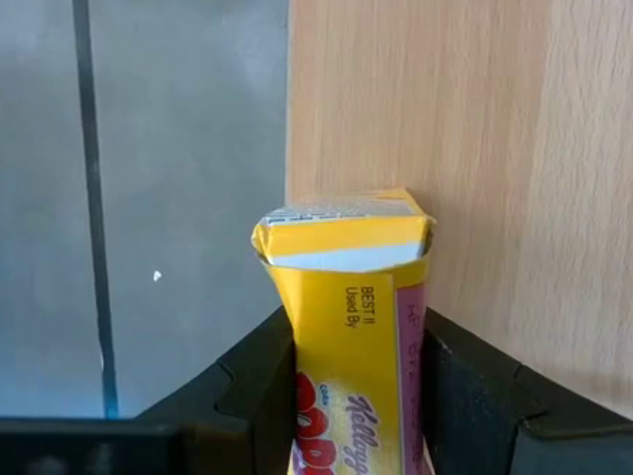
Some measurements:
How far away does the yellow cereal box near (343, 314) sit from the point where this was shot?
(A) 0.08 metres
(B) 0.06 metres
A
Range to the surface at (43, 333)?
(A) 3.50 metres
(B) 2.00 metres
B
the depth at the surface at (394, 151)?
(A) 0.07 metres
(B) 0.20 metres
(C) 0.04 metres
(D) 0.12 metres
B
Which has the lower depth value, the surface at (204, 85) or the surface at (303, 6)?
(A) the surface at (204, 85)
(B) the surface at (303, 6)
B
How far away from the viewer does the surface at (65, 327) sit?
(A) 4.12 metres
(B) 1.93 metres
B
